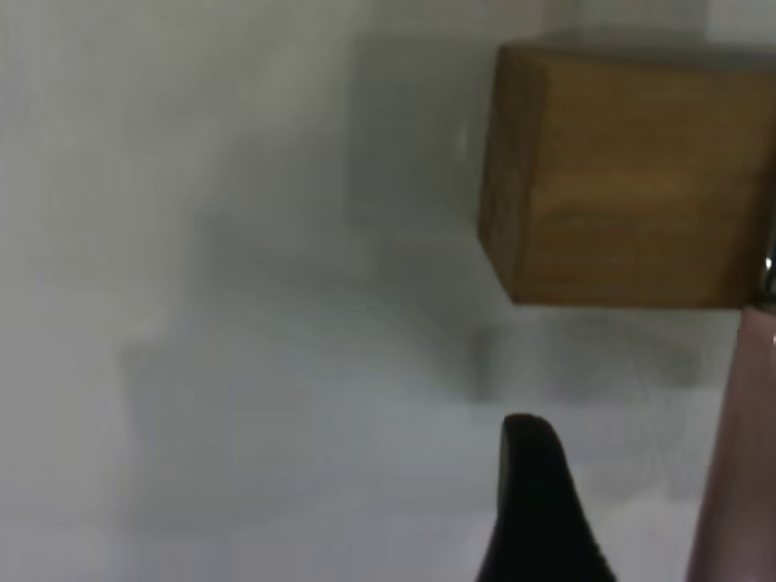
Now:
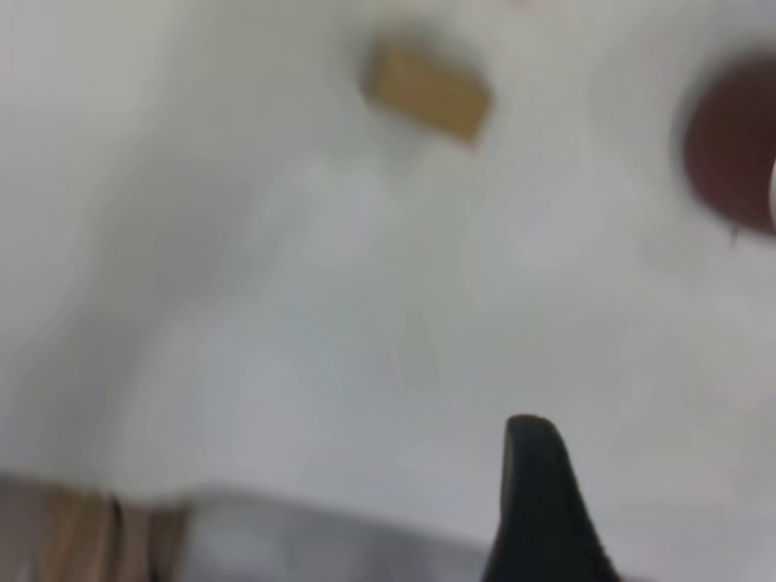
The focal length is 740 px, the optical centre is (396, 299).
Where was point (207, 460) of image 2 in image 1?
out of view
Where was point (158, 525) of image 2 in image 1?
out of view
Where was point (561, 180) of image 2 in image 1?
out of view
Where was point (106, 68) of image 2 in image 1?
out of view
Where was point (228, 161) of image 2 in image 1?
[176, 460]
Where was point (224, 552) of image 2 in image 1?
out of view
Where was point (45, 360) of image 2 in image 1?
out of view
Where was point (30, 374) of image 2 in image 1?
out of view
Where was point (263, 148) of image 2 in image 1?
[251, 401]
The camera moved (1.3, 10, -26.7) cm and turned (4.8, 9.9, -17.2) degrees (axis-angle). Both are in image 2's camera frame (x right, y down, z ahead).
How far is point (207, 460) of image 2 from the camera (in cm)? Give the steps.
In image 1: out of view, so can't triangulate
Depth ~ 46.6 cm
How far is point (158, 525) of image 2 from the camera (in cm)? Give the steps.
In image 1: out of view, so can't triangulate
Depth ~ 47.7 cm
